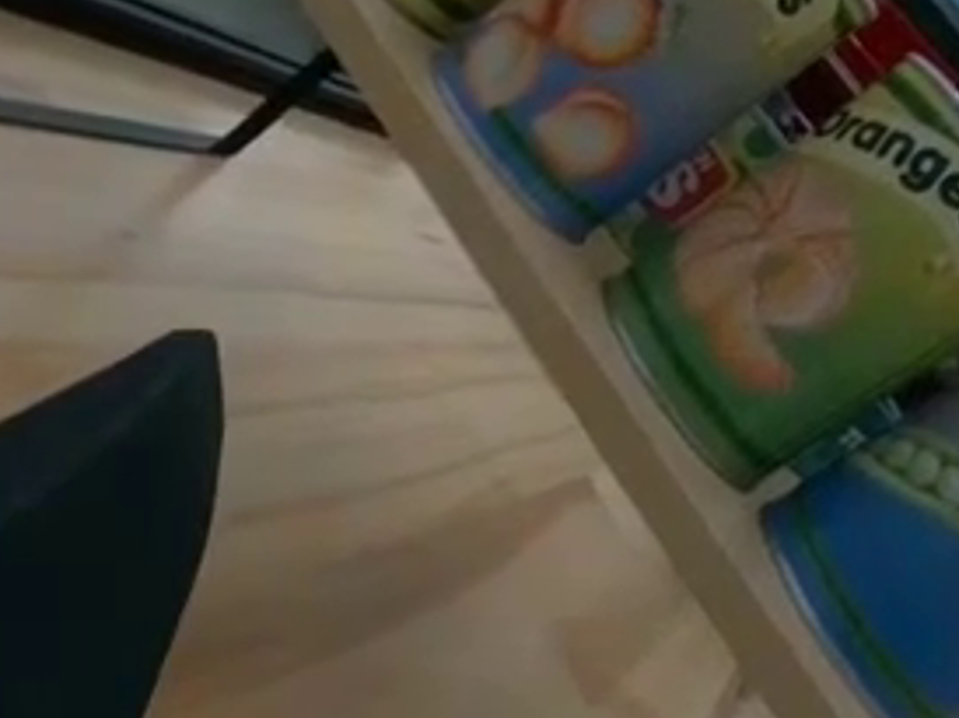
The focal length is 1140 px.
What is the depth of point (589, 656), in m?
0.494
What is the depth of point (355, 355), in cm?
49.6
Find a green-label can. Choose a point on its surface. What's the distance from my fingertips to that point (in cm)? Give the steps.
Where the fingertips would meet: at (619, 394), depth: about 11.0 cm
Green-label can: at (883, 243), depth: about 25.8 cm
Ahead = object depth - fingertip depth = 25.8 - 11.0 = 14.8 cm
Right of the fingertips: about 7.4 cm
Down from the fingertips: about -0.8 cm
Total distance = sqrt(ahead^2 + right^2 + down^2) = sqrt(14.8^2 + 7.4^2 + (-0.8)^2) = 16.6 cm
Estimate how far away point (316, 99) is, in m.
0.640
